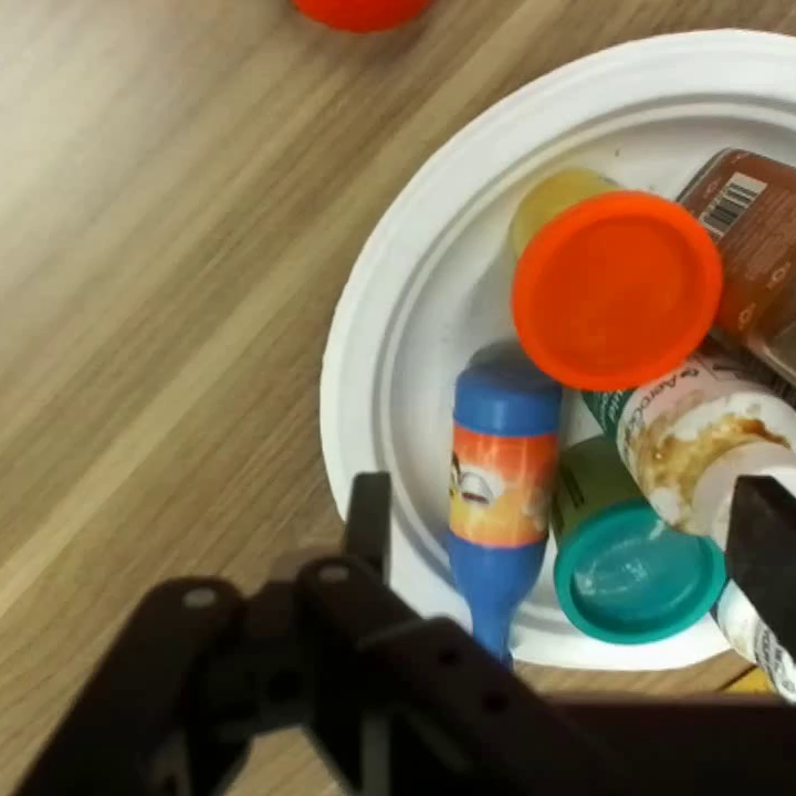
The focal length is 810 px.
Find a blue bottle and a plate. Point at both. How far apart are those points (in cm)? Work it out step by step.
Blue bottle: pixel (502, 474), depth: about 23.7 cm
Plate: pixel (357, 364), depth: about 24.1 cm
Gap in the image plane: about 5.4 cm
Depth gap = 24.1 - 23.7 = 0.4 cm
Distance = sqrt(gap in the image plane^2 + depth gap^2) = sqrt(5.4^2 + 0.4^2) = 5.4 cm
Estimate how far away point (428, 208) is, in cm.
22.3
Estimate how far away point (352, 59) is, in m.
0.223
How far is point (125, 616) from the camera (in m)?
0.298
